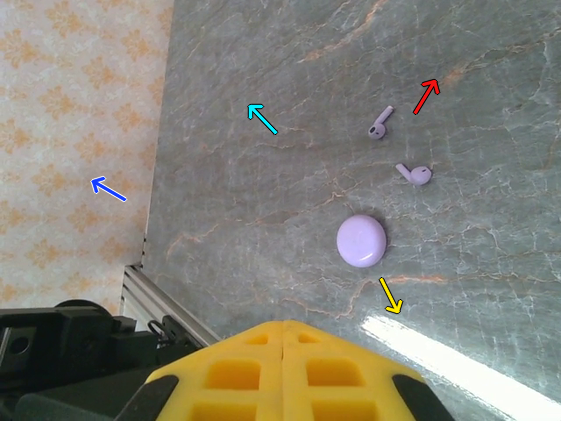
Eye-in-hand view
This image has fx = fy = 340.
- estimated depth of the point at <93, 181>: 0.685 meters
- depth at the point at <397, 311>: 0.309 meters
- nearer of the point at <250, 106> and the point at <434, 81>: the point at <434, 81>
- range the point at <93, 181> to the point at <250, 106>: 0.410 meters
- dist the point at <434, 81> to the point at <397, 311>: 0.205 meters
